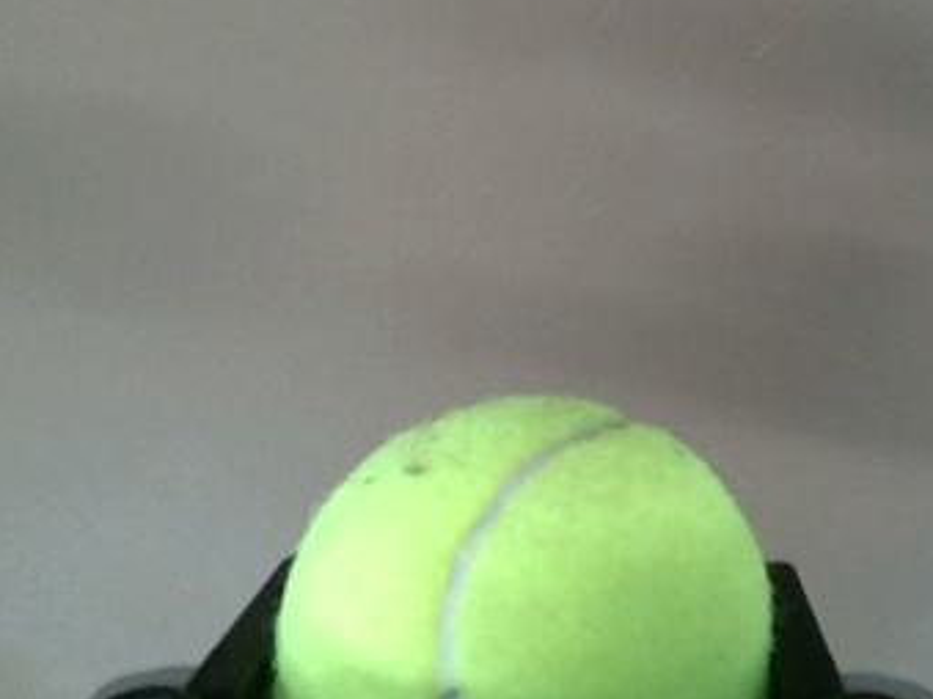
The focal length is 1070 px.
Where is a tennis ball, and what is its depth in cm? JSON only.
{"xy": [527, 617], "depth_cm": 11.2}
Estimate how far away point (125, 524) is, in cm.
33.6
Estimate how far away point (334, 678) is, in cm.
11.4
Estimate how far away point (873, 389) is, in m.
0.316
